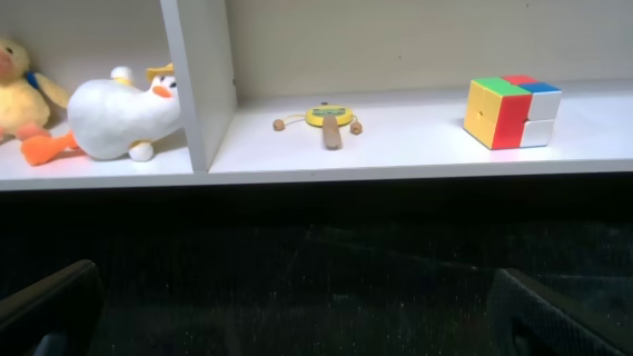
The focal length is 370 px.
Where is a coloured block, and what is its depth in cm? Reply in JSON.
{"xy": [537, 128], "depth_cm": 31.1}
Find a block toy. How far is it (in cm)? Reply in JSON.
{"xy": [513, 101], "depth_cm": 29.8}
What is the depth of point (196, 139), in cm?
30.5
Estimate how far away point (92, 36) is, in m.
0.440
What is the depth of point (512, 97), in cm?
29.6
